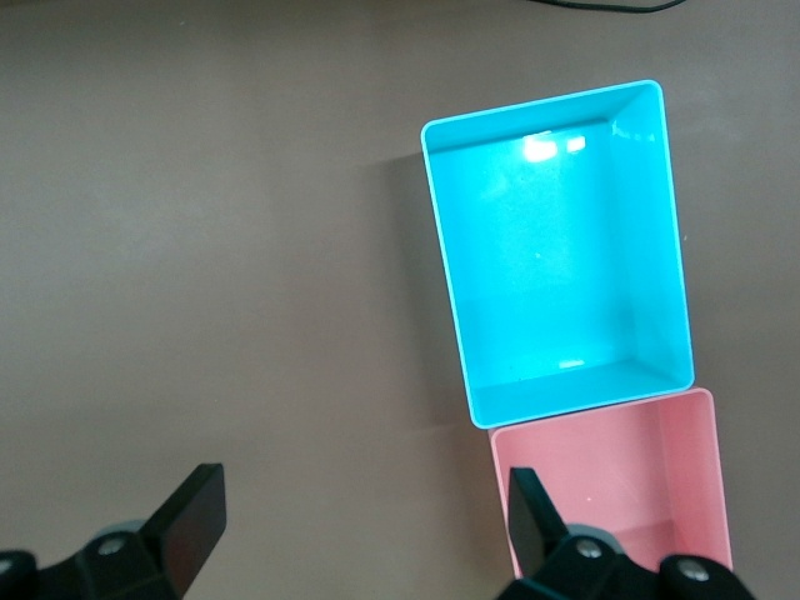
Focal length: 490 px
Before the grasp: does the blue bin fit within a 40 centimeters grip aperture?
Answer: Yes
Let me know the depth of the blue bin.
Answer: Roughly 58.1 centimeters from the viewpoint.
